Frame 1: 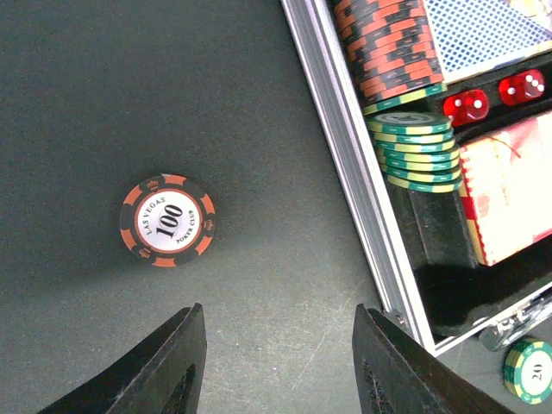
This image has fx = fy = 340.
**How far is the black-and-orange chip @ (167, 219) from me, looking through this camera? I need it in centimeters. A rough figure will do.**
15

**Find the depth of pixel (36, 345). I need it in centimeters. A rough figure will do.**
14

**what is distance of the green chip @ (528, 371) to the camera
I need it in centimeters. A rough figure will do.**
21

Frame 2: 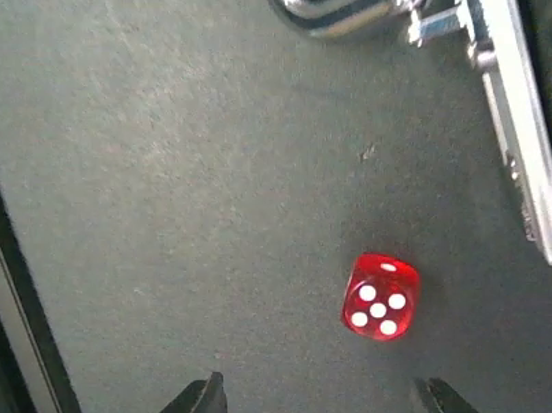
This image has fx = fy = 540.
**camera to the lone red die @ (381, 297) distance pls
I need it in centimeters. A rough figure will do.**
12

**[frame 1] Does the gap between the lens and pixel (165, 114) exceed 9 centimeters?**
Yes.

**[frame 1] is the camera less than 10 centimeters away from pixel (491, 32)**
No.

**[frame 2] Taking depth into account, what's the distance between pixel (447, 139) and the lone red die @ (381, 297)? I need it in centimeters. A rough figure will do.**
4

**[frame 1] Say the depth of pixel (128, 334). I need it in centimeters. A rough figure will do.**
15

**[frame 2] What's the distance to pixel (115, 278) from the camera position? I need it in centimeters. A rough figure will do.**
15

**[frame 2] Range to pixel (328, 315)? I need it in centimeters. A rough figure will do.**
14

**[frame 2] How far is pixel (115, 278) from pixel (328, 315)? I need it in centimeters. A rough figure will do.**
6

